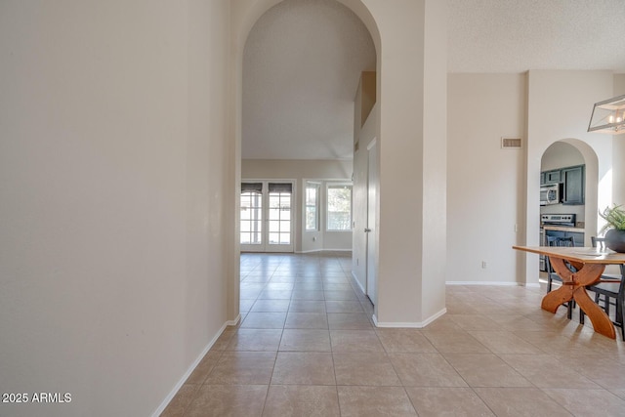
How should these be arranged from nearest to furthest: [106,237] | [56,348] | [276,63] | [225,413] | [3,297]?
[3,297]
[56,348]
[106,237]
[225,413]
[276,63]

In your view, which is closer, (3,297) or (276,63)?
(3,297)

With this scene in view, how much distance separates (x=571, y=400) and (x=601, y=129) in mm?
2832

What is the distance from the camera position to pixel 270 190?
7949 mm

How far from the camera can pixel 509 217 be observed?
4293mm

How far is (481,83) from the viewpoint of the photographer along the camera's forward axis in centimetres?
430

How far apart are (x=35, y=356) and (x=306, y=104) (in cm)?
519

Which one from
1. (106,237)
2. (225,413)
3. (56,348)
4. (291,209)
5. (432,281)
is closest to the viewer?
(56,348)

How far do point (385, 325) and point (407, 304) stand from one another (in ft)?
1.02

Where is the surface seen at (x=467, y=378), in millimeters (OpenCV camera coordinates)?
(1083, 1189, 1854)

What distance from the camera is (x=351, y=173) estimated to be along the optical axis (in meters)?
8.01

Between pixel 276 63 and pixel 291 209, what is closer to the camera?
pixel 276 63

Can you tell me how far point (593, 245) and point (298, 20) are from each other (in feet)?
15.8

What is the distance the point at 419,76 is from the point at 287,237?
6049 mm

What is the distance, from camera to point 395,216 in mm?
2656

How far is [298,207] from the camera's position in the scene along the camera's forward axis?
7965mm

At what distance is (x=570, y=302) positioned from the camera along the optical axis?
2934 millimetres

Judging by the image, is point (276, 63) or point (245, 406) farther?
point (276, 63)

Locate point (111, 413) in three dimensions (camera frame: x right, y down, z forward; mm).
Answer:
(-882, 901, 1164)

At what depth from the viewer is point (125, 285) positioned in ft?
4.06

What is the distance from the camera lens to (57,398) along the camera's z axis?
93 centimetres

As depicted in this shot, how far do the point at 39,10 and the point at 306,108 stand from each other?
485 centimetres

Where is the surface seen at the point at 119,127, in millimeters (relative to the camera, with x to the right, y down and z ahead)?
(-874, -367, 1200)
